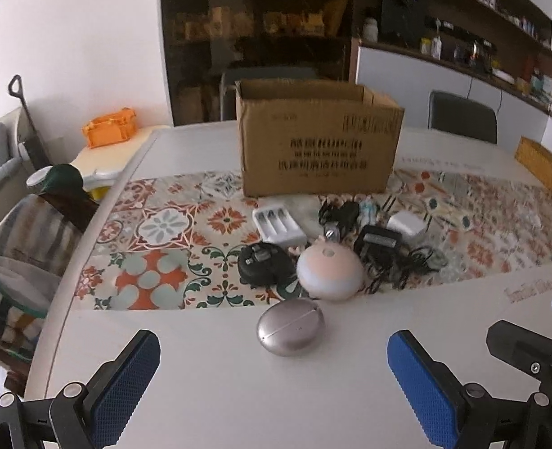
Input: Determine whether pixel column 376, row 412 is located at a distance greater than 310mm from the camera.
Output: nope
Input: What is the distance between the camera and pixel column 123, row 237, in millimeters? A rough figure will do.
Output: The image puts pixel column 123, row 237 at a depth of 348mm.
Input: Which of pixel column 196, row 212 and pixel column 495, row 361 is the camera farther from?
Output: Of the pair pixel column 196, row 212 and pixel column 495, row 361, the one farther out is pixel column 196, row 212.
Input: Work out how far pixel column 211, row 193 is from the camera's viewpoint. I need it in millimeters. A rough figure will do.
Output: From the lens, pixel column 211, row 193 is about 428mm away.
